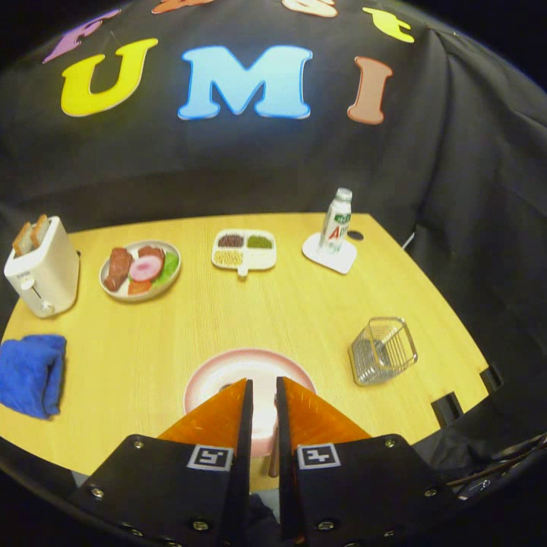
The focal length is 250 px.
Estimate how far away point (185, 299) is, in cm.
51.0
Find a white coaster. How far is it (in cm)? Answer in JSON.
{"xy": [337, 260], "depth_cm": 65.6}
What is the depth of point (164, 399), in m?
0.33
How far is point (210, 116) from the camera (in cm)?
49.5
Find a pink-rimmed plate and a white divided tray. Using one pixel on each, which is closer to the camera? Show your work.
Pink-rimmed plate: at (256, 363), depth ~ 39.5 cm
White divided tray: at (242, 259), depth ~ 61.7 cm
Compare the depths: 39.5 < 61.7
Answer: pink-rimmed plate
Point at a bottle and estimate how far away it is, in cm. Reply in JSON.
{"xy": [340, 207], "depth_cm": 55.5}
